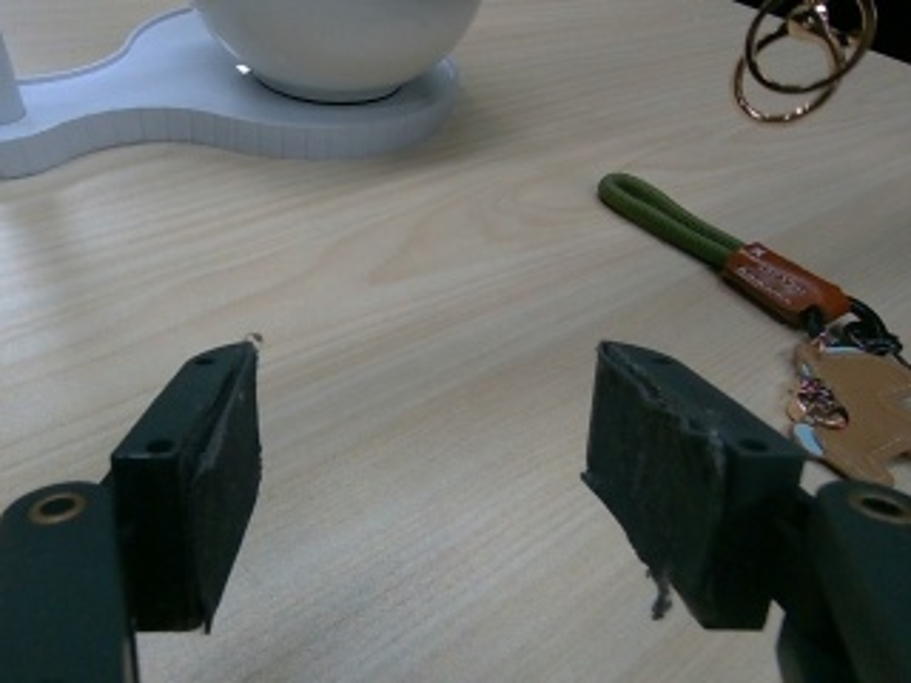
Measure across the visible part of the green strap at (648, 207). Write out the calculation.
True size ≈ 6.1 cm
Endpoints: (602, 179), (728, 257)
Size in the image = √((728 - 602)² + (257 - 179)²) = 148 px
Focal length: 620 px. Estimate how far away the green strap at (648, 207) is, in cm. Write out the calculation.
Distance from the camera = focal length × true size / size in the image = 620 × 6.1 / 148 = 25.6 cm
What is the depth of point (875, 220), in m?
0.290
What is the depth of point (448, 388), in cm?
18.4
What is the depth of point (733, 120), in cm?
35.4
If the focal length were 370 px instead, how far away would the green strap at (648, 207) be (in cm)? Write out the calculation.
Distance from the camera = focal length × true size / size in the image = 370 × 6.1 / 148 = 15.2 cm
